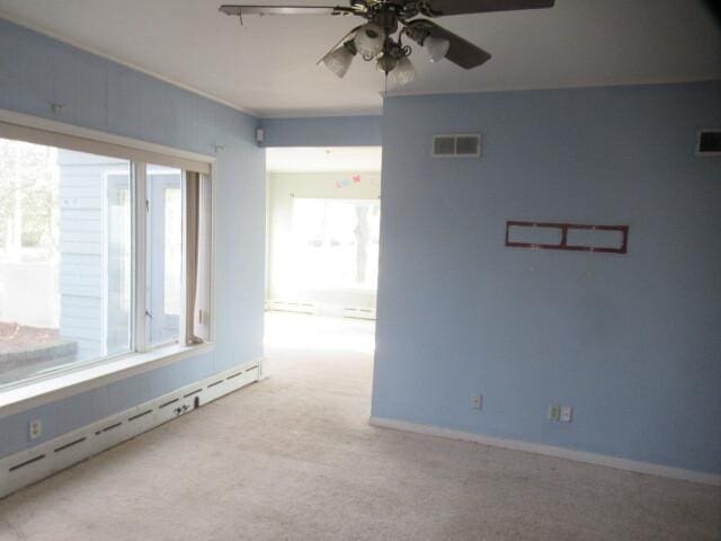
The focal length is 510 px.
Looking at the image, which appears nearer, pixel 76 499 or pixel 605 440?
pixel 76 499

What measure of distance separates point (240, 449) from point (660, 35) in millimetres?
3431

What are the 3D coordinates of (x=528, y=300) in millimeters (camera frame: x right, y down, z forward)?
(1171, 208, 3539)

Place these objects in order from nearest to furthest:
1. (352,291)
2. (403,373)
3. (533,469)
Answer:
1. (533,469)
2. (403,373)
3. (352,291)

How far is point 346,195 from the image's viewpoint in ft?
27.2

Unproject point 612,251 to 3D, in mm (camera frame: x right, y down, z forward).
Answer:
(1645, -121, 3324)

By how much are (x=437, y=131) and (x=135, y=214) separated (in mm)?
2260

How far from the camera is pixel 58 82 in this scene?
2879 millimetres

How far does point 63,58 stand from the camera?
115 inches

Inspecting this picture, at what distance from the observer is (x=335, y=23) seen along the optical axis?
2.49m

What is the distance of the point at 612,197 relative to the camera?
331cm

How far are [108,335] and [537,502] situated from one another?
3.13 metres

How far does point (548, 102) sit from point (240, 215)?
2.72m

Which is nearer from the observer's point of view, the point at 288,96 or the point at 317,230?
the point at 288,96

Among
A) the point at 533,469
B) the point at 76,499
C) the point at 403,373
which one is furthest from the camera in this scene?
the point at 403,373

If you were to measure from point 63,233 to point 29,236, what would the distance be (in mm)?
243

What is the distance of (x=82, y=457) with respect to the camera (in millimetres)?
3182

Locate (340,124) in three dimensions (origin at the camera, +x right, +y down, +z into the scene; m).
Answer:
(-0.18, -1.30, 4.55)

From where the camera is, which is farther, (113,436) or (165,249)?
(165,249)

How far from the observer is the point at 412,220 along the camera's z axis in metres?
3.79

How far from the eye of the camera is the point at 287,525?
2.61m

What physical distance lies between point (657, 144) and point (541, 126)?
71 centimetres

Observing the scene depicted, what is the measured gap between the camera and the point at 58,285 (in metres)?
3.42
